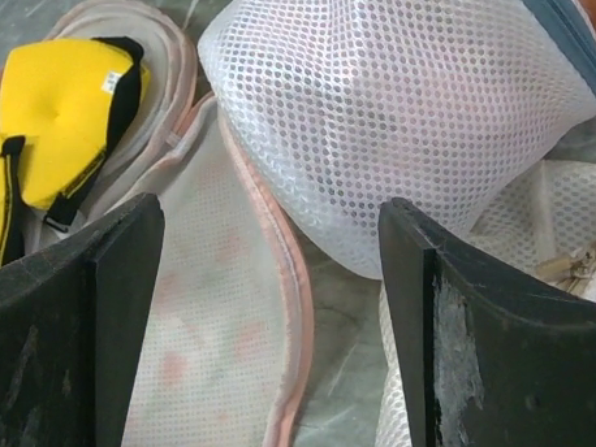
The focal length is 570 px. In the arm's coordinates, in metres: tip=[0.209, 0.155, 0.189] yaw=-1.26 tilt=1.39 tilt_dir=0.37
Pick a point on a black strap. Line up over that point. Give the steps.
Black strap: at (129, 85)
Spot straight below the gripper: (398, 334)
Gap right in the image ≈ -0.163 m
Gap up in the image ≈ 0.168 m
Image right, in the arm's axes = (cos(yaw), sin(yaw)) = (cos(-1.26), sin(-1.26)) = (0.306, -0.952)
Image up, in the arm's axes = (-sin(yaw), cos(yaw)) = (0.952, 0.306)
Move = gap right × image right + gap up × image up = -0.163 × (0.306, -0.952) + 0.168 × (0.952, 0.306) = (0.110, 0.207) m
New position = tip + move = (0.209, 0.155) + (0.110, 0.207) = (0.319, 0.362) m
Distance to move = √(0.110² + 0.207²) = 0.234 m
Lined up to begin with (within 0.02 m)? 0.234 ≥ 0.02, so no
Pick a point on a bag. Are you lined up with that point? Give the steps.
Bag: at (405, 64)
Spot straight below the gripper: (398, 334)
Gap right in the image ≈ 0.035 m
Gap up in the image ≈ 0.075 m
Image right, in the arm's axes = (cos(yaw), sin(yaw)) = (cos(-1.26), sin(-1.26)) = (0.306, -0.952)
Image up, in the arm's axes = (-sin(yaw), cos(yaw)) = (0.952, 0.306)
Move = gap right × image right + gap up × image up = 0.035 × (0.306, -0.952) + 0.075 × (0.952, 0.306) = (0.082, -0.010) m
New position = tip + move = (0.209, 0.155) + (0.082, -0.010) = (0.291, 0.145) m
Distance to move = √(0.082² + (-0.010)²) = 0.083 m
Lined up (within 0.02 m)? 0.083 ≥ 0.02, so no
